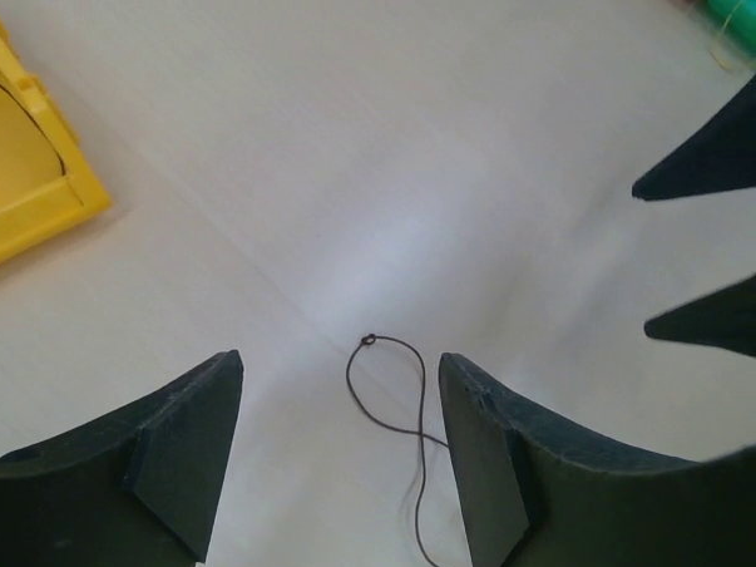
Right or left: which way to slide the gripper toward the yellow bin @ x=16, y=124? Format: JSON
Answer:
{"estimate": "left"}
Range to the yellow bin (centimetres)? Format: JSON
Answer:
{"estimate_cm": 33.1}
